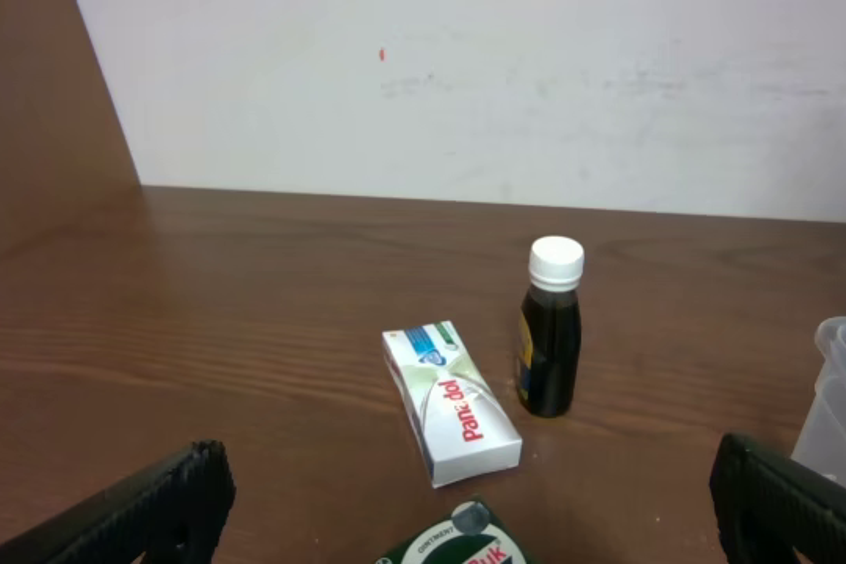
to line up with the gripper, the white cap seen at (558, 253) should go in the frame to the left.
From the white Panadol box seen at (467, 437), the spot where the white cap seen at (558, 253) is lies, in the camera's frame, 0.049 m to the right, 0.099 m up and 0.003 m forward.
